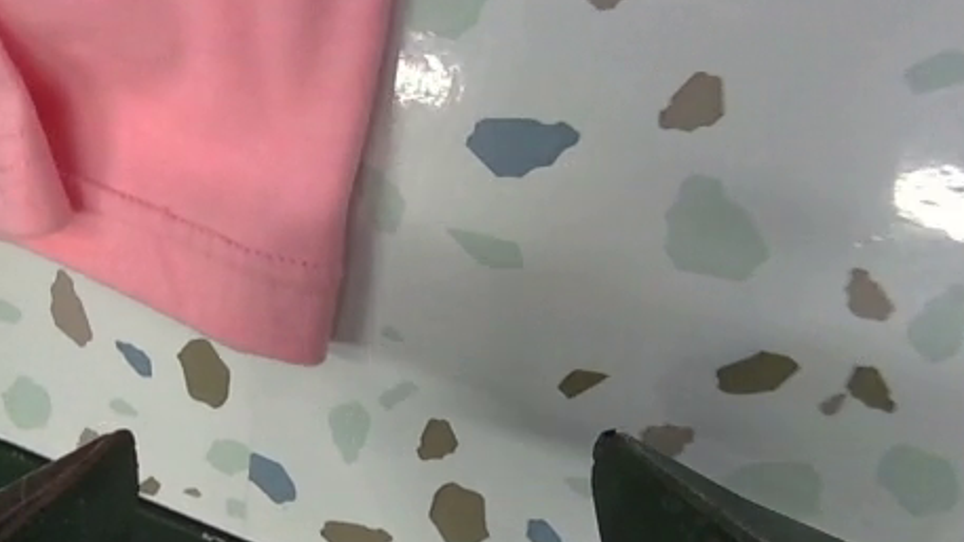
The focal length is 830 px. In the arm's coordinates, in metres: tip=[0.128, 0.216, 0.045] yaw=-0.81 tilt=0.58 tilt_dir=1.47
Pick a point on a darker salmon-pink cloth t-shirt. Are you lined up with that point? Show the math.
Darker salmon-pink cloth t-shirt: pixel (98, 51)
Where the gripper would land: (430, 370)
Error right in the picture ≈ -0.068 m
Error up in the picture ≈ 0.063 m
Picture right, in the arm's axes = (cos(yaw), sin(yaw)) = (cos(-0.81), sin(-0.81)) = (0.689, -0.724)
Picture up, in the arm's axes = (-sin(yaw), cos(yaw)) = (0.724, 0.689)
Move = error right × picture right + error up × picture up = -0.068 × (0.689, -0.724) + 0.063 × (0.724, 0.689) = (-0.001, 0.093) m
New position = tip + move = (0.128, 0.216) + (-0.001, 0.093) = (0.127, 0.309) m
Length of the move = √((-0.001)² + 0.093²) = 0.093 m
Lined up (within 0.02 m)? 0.093 ≥ 0.02, so no
